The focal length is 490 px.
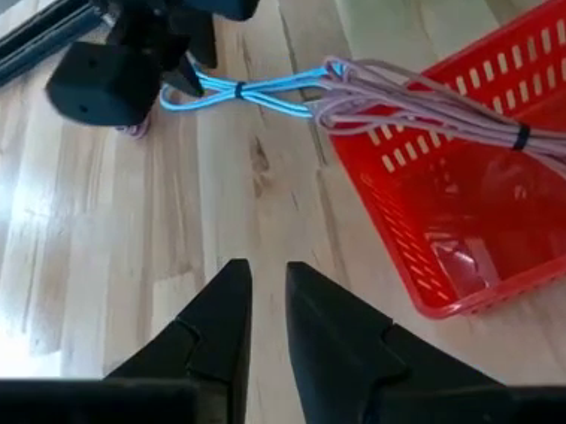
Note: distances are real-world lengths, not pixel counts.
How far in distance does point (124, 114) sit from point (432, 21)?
0.22 metres

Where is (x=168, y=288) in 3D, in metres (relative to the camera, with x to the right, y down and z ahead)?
(-0.082, 0.054, 0.336)

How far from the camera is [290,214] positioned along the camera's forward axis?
1.054 feet

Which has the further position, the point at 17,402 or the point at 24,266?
the point at 24,266

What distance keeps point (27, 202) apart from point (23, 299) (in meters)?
0.11

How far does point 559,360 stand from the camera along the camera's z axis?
8.97 inches

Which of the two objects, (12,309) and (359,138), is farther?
(12,309)

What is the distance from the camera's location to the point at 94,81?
0.828ft

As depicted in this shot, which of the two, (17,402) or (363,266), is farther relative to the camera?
(363,266)

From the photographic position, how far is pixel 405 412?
5.4 cm

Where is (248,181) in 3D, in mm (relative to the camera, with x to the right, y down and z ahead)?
(-26, -22, 349)

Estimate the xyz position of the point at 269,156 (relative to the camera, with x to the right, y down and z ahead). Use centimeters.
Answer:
(-1.1, -4.0, 35.1)

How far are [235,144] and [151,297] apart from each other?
131 millimetres

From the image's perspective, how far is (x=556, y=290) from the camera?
241 millimetres

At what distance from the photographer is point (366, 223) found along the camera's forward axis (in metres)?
0.30

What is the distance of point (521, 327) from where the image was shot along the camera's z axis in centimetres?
23.9

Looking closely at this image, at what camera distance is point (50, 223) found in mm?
427

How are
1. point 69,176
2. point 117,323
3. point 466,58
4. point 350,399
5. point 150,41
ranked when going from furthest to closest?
point 69,176
point 117,323
point 150,41
point 466,58
point 350,399

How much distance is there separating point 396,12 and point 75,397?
376 millimetres

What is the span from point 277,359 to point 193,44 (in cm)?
23.1

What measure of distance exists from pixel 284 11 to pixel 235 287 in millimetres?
376

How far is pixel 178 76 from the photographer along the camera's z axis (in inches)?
13.12

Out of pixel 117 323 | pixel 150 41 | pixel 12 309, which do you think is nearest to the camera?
pixel 150 41
